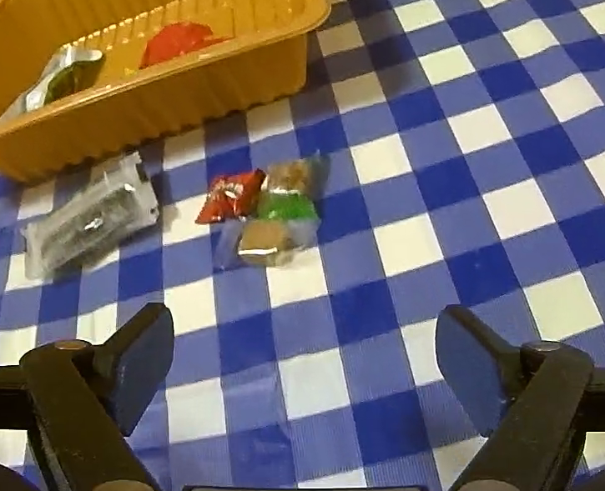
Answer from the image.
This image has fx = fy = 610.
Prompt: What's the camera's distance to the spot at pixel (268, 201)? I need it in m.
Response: 0.309 m

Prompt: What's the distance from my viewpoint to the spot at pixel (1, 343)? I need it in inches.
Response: 12.8 in

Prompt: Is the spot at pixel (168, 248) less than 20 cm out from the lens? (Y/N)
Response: N

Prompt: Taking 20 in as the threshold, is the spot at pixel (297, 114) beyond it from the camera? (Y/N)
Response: N

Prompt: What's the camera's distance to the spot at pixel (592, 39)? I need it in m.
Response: 0.326 m

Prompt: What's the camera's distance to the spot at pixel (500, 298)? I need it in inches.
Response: 10.2 in

